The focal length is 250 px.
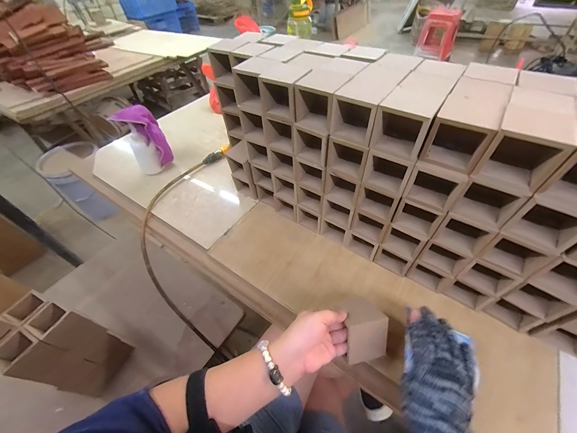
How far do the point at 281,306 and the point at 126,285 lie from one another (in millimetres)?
608

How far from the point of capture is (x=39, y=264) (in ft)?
4.313

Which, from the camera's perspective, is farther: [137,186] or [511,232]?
[137,186]

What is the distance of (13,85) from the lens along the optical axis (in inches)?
46.66

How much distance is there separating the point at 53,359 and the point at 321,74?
719 millimetres

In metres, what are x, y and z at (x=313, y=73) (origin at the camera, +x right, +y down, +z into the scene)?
(0.036, -0.210, 0.366)

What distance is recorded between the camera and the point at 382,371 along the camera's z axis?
393 mm

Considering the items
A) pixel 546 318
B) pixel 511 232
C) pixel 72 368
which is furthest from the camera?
pixel 72 368

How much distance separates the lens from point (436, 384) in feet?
0.925

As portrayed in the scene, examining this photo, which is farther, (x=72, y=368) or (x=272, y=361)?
(x=72, y=368)

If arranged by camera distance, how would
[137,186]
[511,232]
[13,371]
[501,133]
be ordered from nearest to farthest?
[501,133] → [511,232] → [13,371] → [137,186]

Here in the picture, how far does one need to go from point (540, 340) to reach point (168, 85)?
285.4 cm

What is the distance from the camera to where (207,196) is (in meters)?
0.641

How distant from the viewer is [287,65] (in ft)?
1.319

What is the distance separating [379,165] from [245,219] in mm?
329

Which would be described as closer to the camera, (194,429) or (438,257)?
(194,429)

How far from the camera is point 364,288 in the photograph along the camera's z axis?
463mm

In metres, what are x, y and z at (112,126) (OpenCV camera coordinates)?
(-1.149, -0.589, 1.622)

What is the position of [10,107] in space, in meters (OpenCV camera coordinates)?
(-1.128, -0.441, 1.012)

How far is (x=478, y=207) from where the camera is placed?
340 millimetres

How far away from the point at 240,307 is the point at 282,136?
49.5 cm

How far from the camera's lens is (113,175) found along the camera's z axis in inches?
27.46

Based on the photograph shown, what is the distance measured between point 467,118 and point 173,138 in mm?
878
